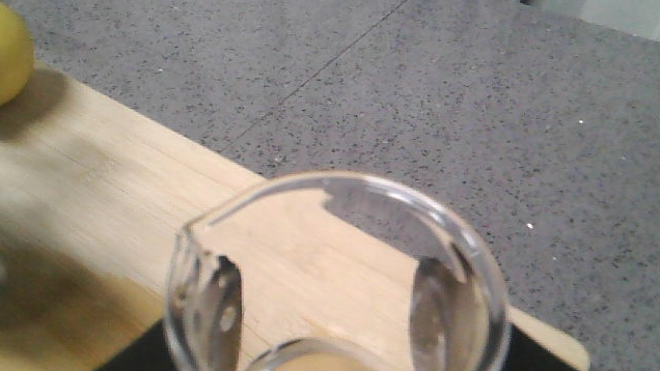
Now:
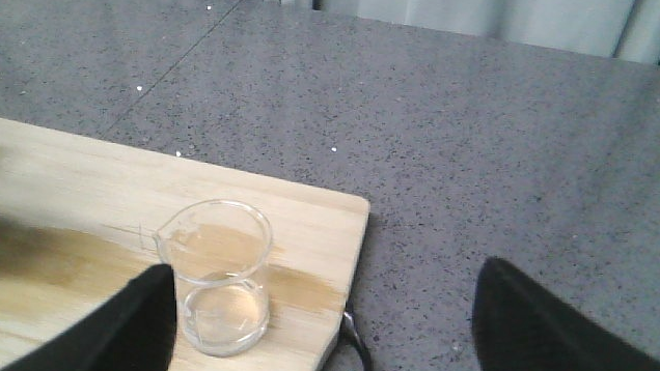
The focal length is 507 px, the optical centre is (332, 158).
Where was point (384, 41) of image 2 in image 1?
[619, 62]
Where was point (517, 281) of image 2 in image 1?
on the gripper
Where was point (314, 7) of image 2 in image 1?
[523, 1]
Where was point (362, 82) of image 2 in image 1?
[582, 121]
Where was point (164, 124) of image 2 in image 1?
[304, 141]
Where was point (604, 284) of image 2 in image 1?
out of view
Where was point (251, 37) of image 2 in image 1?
[434, 33]
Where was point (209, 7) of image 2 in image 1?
out of view
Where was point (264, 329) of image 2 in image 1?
out of view
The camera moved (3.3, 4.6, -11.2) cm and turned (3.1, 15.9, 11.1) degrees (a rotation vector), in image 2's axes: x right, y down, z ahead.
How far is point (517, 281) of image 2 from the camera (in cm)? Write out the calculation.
Same point in image 1: it moves with the camera, so can't triangulate
Depth by eye ≈ 10.0 cm
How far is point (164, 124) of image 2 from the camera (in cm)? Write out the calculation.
Same point in image 1: (304, 141)
Lens distortion: small
Corrected for the turn = (304, 141) rotated by (-3.1, -15.9, -11.1) degrees = (157, 188)
Shift in y = 188 - 124 = 64 px
Pixels from centre = 188 - 158 = 30 px
Depth = (focal length * move down - pixels from centre * move ahead) / shift = (507 * 4.6 - 30 * (-11.2)) / 64 = (2332.2 - (-336)) / 64 = 2668.2 / 64 = 41.7 cm
